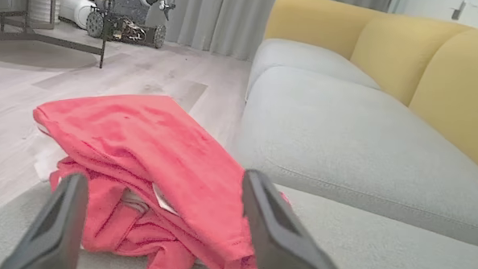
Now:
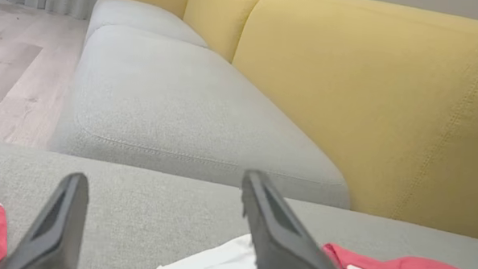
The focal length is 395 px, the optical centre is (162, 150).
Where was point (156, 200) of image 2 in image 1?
[349, 225]
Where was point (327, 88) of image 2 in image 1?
out of view
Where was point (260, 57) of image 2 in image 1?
[444, 102]
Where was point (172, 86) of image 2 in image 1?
[349, 127]
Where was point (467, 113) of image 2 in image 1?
out of view
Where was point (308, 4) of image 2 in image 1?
out of view
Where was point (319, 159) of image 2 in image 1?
out of view
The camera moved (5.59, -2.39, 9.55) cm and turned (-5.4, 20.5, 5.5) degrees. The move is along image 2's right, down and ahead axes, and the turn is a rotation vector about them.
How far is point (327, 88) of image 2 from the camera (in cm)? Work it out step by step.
Same point in image 1: out of view, so can't triangulate
Depth by eye ≈ 97.5 cm
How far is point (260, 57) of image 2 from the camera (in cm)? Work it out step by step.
Same point in image 1: (444, 102)
Lens distortion: too large to triangulate
Depth by eye ≈ 140.6 cm
